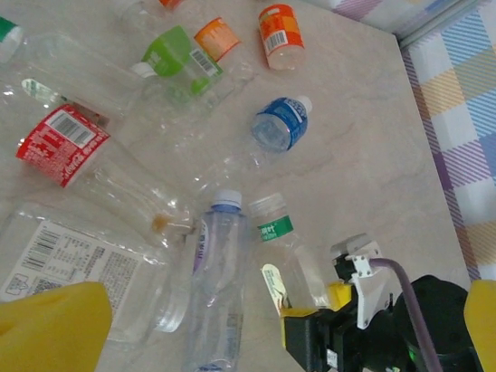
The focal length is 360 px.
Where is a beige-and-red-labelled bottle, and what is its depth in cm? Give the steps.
Pixel: (281, 33)
Edge pixels: (259, 26), (295, 17)
Span in the image = sqrt((295 - 259)**2 + (26 - 17)**2) = 37 px
Actual span ~ 5.5 cm
Distance from the camera = focal length * actual span / span in the image = 360 * 5.5 / 37 = 53.5 cm
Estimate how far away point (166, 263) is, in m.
0.335
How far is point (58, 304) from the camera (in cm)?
7.6
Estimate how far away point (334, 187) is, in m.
0.556
